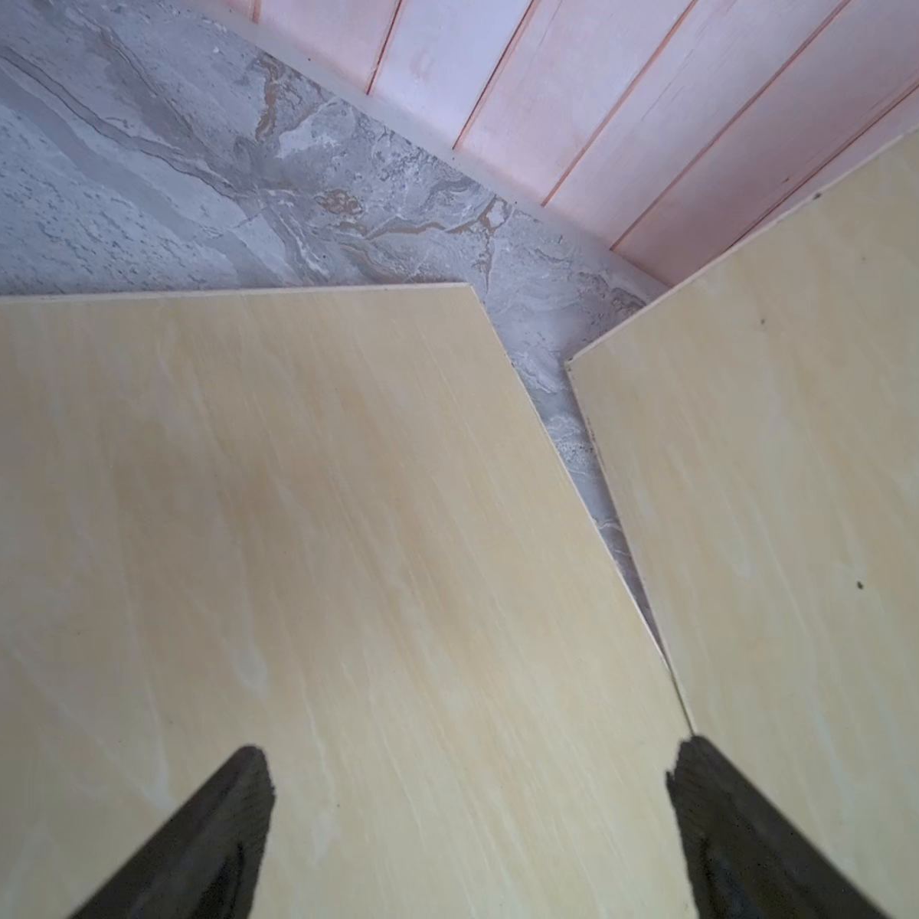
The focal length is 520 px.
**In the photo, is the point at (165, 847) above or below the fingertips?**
below

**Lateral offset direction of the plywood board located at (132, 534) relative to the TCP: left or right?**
left

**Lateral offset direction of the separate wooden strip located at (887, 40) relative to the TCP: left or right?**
right

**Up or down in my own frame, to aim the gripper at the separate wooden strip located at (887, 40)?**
up

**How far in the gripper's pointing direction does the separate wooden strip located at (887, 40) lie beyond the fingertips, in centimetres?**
29.1

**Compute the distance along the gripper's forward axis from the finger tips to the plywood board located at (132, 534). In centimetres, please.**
7.5

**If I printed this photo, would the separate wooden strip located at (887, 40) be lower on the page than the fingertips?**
no

